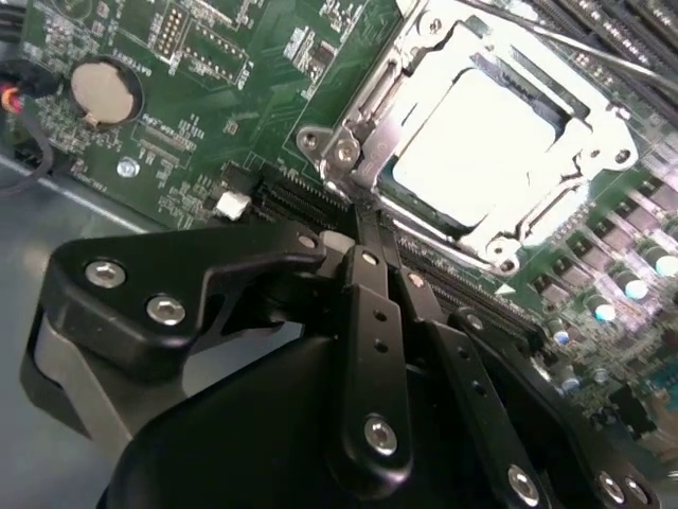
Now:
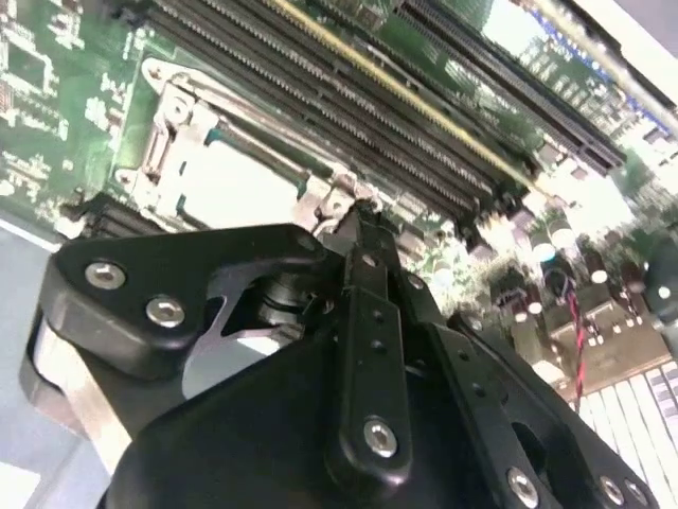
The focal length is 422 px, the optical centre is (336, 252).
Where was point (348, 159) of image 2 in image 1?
[611, 94]
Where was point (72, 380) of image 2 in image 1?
on the gripper
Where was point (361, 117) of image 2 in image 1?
[655, 32]
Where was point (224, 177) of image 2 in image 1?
[465, 121]
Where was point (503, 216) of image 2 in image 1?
out of view
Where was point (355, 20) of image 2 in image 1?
out of view
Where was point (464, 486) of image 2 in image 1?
on the gripper
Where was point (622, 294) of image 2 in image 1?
out of view
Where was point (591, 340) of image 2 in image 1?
out of view
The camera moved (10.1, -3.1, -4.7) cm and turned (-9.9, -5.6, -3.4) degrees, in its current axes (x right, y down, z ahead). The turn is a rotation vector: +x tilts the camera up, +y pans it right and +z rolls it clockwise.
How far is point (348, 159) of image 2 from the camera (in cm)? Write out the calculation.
In image 1: (611, 94)
Lens distortion: small
Corrected for the turn = (611, 94) rotated by (9.9, 5.6, 3.4) degrees = (715, 9)
Parallax in x = 715 − 348 = 367 px
Pixels from centre = 715 − 336 = 379 px
Depth = (focal length × move right − pixels from centre × move ahead) ÷ parallax = (422 × 10.1 − 379 × (-4.7)) ÷ 367 = (4262.2 − (-1781.3)) ÷ 367 = 6043.5 ÷ 367 = 16.5 cm
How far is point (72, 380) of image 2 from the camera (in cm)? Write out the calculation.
In image 1: it moves with the camera, so can't triangulate
Depth by eye ≈ 6.9 cm
